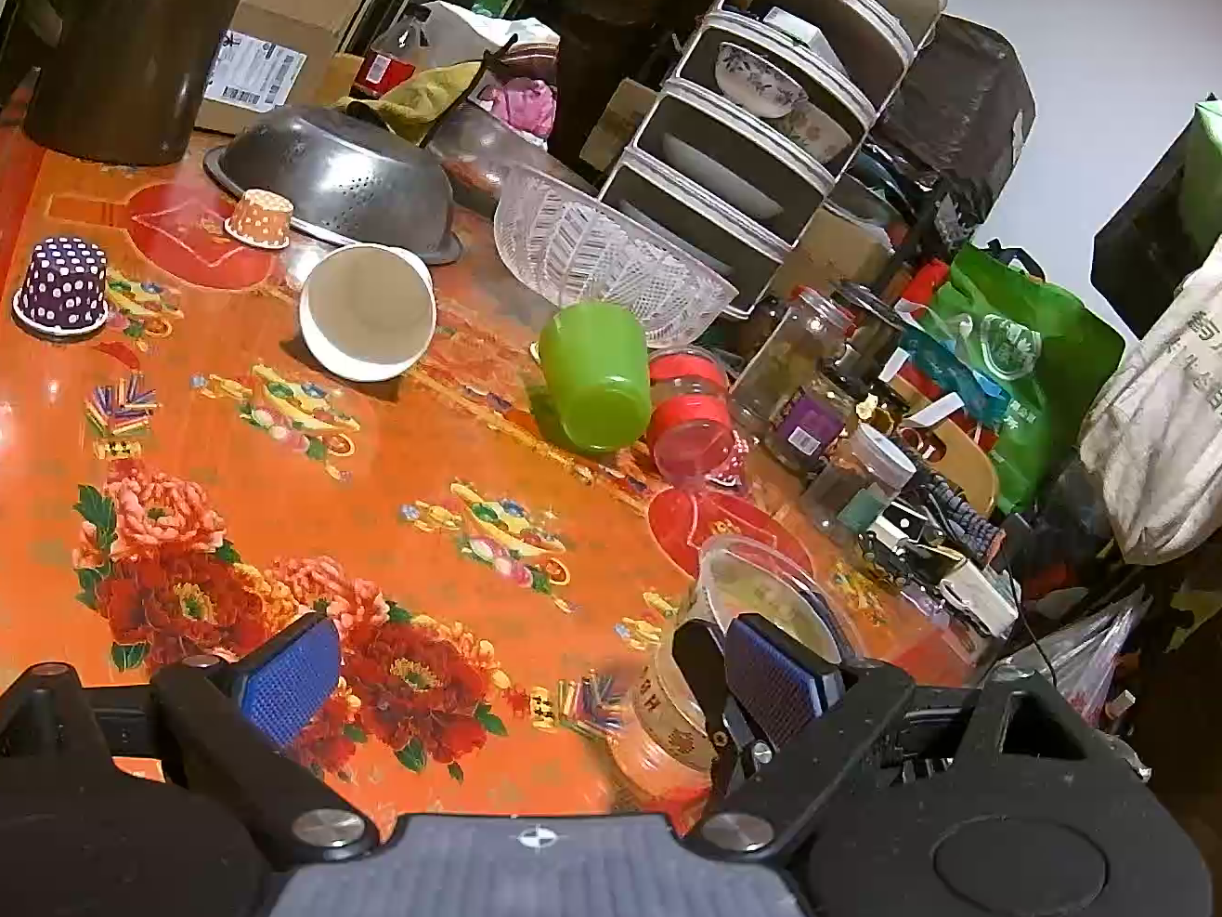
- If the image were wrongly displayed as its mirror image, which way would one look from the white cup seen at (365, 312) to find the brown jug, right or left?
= right
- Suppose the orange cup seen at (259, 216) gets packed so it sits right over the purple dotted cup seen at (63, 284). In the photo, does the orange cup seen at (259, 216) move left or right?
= left
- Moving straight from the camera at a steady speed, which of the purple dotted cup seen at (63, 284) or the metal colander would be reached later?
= the metal colander
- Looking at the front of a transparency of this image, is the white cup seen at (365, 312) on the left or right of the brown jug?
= right
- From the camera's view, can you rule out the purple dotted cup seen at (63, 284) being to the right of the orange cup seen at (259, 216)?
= yes
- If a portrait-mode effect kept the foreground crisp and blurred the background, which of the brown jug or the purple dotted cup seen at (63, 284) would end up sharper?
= the purple dotted cup
